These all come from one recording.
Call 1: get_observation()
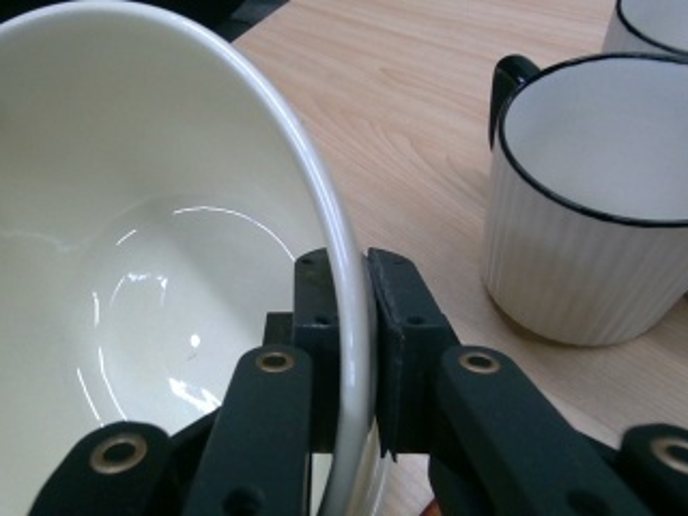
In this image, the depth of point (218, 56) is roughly 92 millimeters.
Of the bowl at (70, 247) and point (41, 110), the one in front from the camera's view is point (41, 110).
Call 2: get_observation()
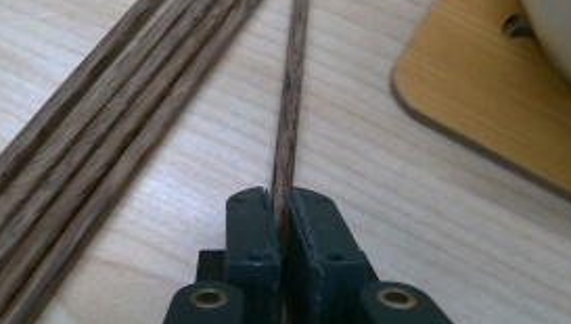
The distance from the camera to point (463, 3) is 150 millimeters.
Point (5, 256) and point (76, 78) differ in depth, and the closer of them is point (5, 256).
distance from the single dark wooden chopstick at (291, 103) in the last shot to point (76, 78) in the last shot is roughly 62 millimeters
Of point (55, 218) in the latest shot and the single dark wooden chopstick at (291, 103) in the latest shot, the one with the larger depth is the single dark wooden chopstick at (291, 103) in the latest shot.
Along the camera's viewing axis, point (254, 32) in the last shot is 142 millimeters out.
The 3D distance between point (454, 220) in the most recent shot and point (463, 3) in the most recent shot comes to 70 millimeters.
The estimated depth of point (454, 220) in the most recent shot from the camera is 124 millimeters.
